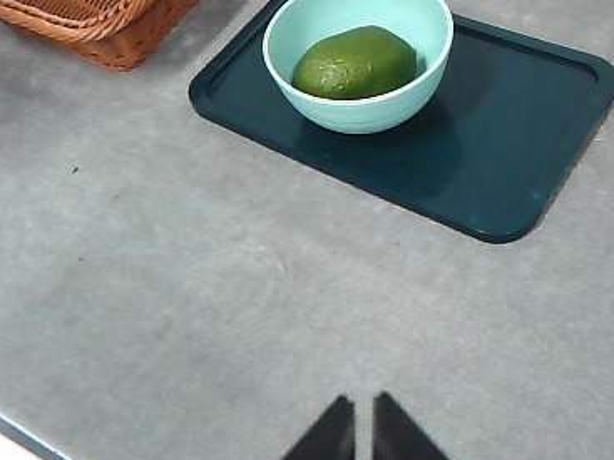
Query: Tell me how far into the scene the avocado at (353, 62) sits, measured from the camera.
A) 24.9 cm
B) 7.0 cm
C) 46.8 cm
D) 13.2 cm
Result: C) 46.8 cm
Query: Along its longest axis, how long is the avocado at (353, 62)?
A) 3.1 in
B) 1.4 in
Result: A) 3.1 in
